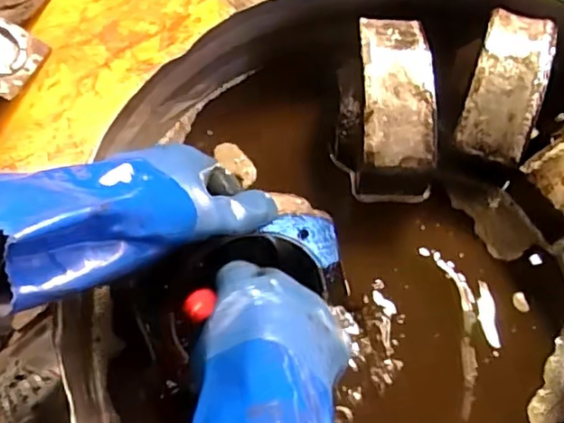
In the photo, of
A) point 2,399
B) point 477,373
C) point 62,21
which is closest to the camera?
point 477,373

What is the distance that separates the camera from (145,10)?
1.213m

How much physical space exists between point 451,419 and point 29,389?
1.564 ft

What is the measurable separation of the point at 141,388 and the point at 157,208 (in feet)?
0.575

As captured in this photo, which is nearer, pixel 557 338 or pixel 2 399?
pixel 557 338

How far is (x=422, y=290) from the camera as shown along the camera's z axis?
505mm

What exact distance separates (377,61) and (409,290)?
0.671 feet

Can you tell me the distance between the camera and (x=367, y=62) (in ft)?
1.752

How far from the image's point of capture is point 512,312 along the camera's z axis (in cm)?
50.2

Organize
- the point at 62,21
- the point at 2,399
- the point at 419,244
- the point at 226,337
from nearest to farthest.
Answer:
the point at 226,337, the point at 419,244, the point at 2,399, the point at 62,21

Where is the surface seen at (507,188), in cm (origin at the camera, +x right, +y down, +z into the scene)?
(20.7, -2.1, 54.9)

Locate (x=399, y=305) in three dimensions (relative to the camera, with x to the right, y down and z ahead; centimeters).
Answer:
(9.8, 7.9, 50.1)

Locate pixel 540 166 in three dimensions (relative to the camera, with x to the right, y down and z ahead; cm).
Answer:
(22.0, -3.8, 50.6)

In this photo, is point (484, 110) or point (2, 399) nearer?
point (484, 110)

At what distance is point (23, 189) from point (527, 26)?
470 mm

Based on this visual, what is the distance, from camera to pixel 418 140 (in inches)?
19.84

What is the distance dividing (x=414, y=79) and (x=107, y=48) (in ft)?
2.584

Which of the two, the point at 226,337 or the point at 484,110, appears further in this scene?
the point at 484,110

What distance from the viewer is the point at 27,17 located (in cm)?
114.6

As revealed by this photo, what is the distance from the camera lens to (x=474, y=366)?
0.476 meters

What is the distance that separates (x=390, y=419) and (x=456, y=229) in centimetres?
17.7

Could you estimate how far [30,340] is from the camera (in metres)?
0.748

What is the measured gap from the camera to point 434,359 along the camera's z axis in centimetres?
47.8
